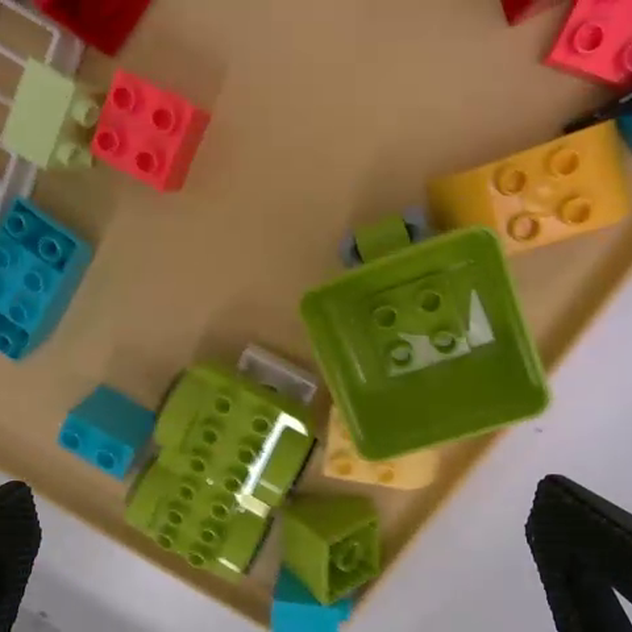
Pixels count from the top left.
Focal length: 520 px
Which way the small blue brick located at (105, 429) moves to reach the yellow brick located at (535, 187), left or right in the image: right.
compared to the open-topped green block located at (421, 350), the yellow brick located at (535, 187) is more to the right in this shot.
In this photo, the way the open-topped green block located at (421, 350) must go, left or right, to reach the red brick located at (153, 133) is left.
